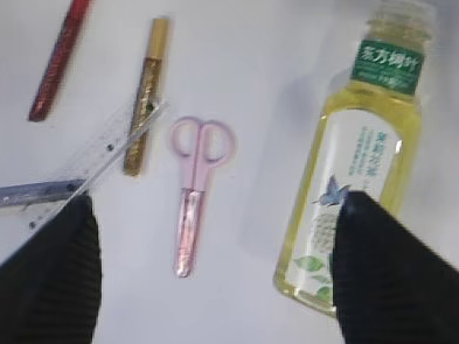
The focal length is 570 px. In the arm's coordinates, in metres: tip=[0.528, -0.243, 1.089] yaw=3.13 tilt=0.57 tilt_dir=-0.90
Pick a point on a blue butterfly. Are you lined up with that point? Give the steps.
Blue butterfly: at (328, 198)
Where the gripper would land: (354, 134)
Gap right in the picture ≈ -0.016 m
Gap up in the picture ≈ -0.039 m
Picture right, in the arm's axes = (cos(yaw), sin(yaw)) = (cos(3.13), sin(3.13)) = (-1.000, 0.012)
Picture up, in the arm's axes = (-sin(yaw), cos(yaw)) = (-0.012, -1.000)
Move = gap right × picture right + gap up × picture up = -0.016 × (-1.000, 0.012) + (-0.039) × (-0.012, -1.000) = (0.016, 0.039) m
New position = tip + move = (0.528, -0.243) + (0.016, 0.039) = (0.544, -0.204) m
Distance to move = √(0.016² + 0.039²) = 0.042 m
Lined up (within 0.02 m)? 0.042 ≥ 0.02, so no
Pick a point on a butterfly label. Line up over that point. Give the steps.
Butterfly label: at (360, 146)
Where the gripper would land: (354, 134)
Gap right in the picture ≈ 0.003 m
Gap up in the picture ≈ -0.007 m
Picture right, in the arm's axes = (cos(yaw), sin(yaw)) = (cos(3.13), sin(3.13)) = (-1.000, 0.012)
Picture up, in the arm's axes = (-sin(yaw), cos(yaw)) = (-0.012, -1.000)
Move = gap right × picture right + gap up × picture up = 0.003 × (-1.000, 0.012) + (-0.007) × (-0.012, -1.000) = (-0.003, 0.007) m
New position = tip + move = (0.528, -0.243) + (-0.003, 0.007) = (0.525, -0.236) m
Distance to move = √((-0.003)² + 0.007²) = 0.008 m
Lined up already (within 0.02 m)? 0.008 < 0.02, so yes
